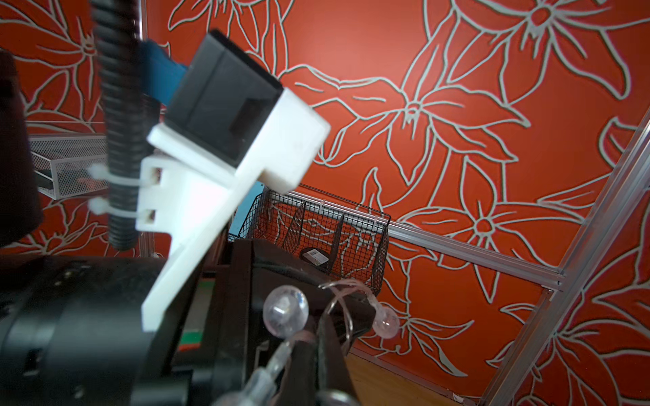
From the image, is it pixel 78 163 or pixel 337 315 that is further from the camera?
pixel 78 163

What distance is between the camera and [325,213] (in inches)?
25.08

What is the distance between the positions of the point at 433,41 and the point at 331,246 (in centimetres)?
53.4

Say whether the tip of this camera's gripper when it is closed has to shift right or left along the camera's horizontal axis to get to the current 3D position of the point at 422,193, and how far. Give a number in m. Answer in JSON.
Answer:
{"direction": "right", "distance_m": 0.264}

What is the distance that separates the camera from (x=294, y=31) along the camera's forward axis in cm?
56.6

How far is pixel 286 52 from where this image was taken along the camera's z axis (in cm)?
58.1

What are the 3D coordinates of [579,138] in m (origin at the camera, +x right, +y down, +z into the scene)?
(0.547, -0.116, 0.474)

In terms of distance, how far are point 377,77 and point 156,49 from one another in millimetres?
550

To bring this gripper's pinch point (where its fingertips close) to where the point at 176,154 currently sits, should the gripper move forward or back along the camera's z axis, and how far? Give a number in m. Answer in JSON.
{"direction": "back", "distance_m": 0.022}

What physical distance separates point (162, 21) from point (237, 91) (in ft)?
2.750

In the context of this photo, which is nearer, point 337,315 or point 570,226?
point 337,315

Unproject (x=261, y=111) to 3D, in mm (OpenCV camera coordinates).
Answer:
(-20, -28, 80)

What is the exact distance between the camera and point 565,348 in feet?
1.726

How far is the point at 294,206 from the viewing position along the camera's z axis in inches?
26.71

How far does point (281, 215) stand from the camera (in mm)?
704

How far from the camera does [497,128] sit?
1.646 ft

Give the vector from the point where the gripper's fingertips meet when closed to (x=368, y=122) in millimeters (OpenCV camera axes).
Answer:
(125, -227, 475)

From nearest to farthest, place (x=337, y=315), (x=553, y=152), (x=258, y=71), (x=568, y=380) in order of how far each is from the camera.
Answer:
(x=258, y=71)
(x=337, y=315)
(x=553, y=152)
(x=568, y=380)

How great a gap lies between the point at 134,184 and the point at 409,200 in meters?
0.589

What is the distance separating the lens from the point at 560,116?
475 millimetres

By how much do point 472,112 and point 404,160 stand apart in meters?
0.169

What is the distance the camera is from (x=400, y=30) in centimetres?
50.7

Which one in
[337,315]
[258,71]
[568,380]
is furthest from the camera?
[568,380]

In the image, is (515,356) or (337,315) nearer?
(337,315)

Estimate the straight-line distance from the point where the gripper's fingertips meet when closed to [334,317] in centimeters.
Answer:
3.1

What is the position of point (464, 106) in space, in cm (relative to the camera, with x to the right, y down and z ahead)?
(32.7, -19.0, 50.7)
